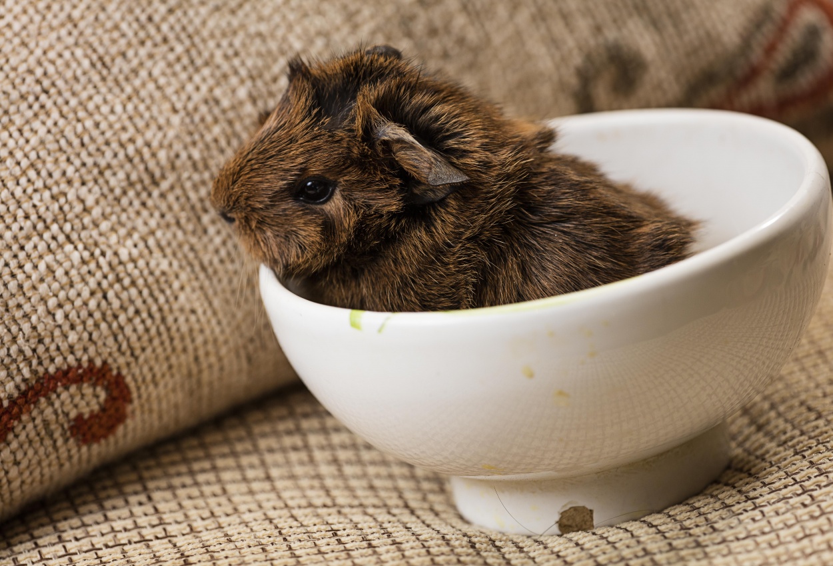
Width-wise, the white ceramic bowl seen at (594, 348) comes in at 0.108 metres.
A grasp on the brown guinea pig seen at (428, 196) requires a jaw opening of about 0.057 metres.
